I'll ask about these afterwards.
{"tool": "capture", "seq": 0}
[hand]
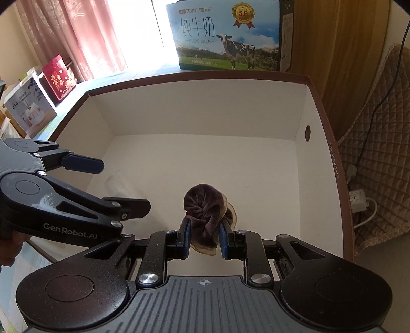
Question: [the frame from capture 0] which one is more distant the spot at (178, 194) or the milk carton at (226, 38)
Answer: the milk carton at (226, 38)

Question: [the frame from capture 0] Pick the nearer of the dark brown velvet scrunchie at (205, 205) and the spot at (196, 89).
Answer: the dark brown velvet scrunchie at (205, 205)

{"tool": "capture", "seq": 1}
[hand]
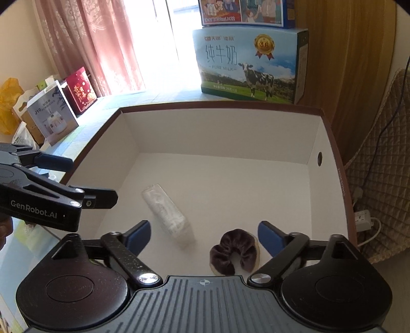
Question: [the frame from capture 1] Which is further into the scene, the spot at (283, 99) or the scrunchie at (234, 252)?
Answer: the spot at (283, 99)

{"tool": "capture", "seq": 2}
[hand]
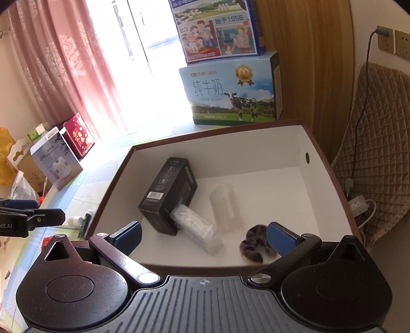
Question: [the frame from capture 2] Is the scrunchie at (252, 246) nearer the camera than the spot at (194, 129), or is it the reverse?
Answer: the scrunchie at (252, 246)

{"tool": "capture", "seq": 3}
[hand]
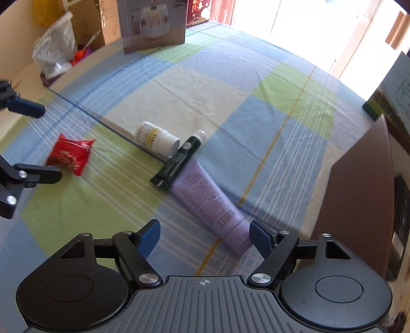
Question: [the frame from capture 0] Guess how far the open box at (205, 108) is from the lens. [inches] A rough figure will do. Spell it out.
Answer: ten inches

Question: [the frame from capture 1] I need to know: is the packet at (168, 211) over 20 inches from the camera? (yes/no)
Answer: no

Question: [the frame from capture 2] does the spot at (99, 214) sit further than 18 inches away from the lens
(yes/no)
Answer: no

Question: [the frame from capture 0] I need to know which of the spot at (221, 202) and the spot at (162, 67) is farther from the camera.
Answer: the spot at (162, 67)

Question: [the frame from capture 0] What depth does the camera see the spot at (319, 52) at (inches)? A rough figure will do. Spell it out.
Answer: sixteen inches

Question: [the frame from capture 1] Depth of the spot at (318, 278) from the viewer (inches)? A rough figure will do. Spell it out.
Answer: two inches

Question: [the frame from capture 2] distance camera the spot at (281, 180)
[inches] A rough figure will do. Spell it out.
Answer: fifteen inches

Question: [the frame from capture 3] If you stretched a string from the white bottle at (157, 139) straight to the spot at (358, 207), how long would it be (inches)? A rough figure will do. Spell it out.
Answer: eight inches

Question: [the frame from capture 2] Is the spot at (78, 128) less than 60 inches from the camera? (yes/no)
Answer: yes

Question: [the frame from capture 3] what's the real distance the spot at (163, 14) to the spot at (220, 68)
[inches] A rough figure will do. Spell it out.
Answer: seven inches

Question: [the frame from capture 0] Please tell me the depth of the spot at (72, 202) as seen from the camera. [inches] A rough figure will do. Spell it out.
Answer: four inches

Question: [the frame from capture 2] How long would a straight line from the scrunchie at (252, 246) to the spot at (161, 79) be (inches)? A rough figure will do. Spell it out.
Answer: sixty-seven inches

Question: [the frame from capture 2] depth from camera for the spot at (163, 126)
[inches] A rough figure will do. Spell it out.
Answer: twenty-seven inches

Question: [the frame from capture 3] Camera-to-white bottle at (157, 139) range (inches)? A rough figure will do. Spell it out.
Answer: eight inches

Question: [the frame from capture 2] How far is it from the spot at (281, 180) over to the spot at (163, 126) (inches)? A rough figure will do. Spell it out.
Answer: nineteen inches

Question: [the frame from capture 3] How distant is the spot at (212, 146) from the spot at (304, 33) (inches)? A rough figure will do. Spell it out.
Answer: fifty-nine inches

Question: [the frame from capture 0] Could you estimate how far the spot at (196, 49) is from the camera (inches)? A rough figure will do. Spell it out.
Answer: sixteen inches

